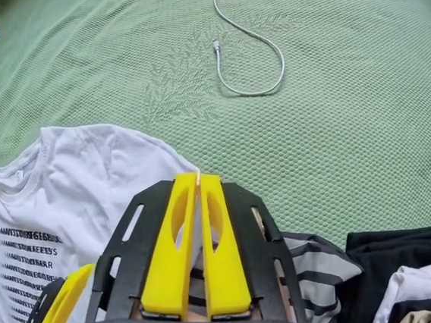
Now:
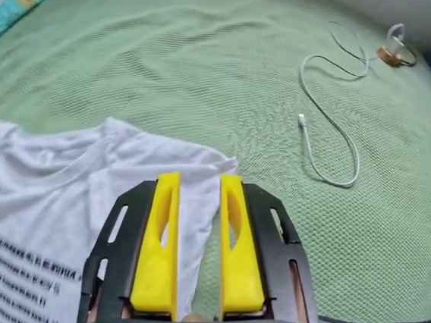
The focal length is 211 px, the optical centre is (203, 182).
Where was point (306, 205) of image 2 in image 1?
[220, 123]
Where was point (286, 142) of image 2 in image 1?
[201, 72]
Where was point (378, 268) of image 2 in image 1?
[327, 170]
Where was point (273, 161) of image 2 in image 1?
[188, 94]
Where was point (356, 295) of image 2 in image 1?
[299, 203]
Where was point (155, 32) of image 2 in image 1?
[81, 23]
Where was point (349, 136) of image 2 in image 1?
[274, 43]
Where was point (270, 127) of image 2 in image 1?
[185, 63]
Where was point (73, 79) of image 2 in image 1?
[31, 92]
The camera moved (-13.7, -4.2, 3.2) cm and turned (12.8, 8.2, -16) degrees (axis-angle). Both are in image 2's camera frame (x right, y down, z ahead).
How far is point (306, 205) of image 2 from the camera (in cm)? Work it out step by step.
Same point in image 1: (220, 123)
Lens distortion: too large to triangulate
Estimated depth ≈ 25.7 cm
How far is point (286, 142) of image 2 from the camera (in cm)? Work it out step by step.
Same point in image 1: (201, 72)
Lens distortion: too large to triangulate
Estimated depth ≈ 30.4 cm
